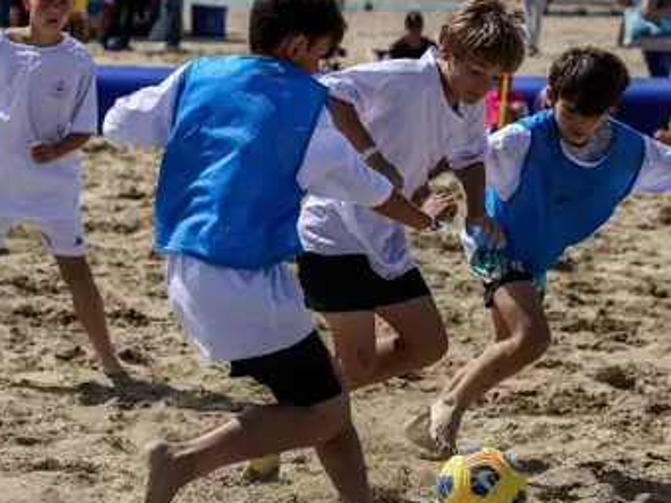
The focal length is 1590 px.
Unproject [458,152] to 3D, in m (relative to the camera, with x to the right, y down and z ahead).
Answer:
(0.36, -0.29, 4.67)

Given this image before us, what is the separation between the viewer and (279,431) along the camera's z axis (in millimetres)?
3744

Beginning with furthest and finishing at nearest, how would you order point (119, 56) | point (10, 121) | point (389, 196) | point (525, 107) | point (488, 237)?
point (119, 56)
point (525, 107)
point (10, 121)
point (488, 237)
point (389, 196)

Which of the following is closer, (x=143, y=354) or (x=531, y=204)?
(x=531, y=204)

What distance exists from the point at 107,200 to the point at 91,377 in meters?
3.77

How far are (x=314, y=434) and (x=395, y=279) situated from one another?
1040mm

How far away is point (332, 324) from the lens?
15.6 ft

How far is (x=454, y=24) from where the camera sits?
4.49m

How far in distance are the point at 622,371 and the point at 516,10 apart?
201cm

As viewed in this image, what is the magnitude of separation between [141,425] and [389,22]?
26647 mm

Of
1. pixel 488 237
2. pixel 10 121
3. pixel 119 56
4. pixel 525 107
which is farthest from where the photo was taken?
pixel 119 56

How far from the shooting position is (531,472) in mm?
4975

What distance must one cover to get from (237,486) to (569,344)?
2.33 meters

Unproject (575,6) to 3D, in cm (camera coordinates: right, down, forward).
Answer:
(687, -701, 4555)

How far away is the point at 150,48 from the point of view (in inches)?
871

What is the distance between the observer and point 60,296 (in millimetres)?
7283

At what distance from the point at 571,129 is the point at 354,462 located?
1.36 m

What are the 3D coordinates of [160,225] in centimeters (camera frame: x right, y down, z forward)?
(-41, -6, 377)

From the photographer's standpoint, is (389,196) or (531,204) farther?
(531,204)

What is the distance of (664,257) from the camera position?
8.51m

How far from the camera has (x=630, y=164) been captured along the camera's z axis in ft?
16.0

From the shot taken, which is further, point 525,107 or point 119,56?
point 119,56

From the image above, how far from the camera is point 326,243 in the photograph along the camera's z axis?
15.4 ft
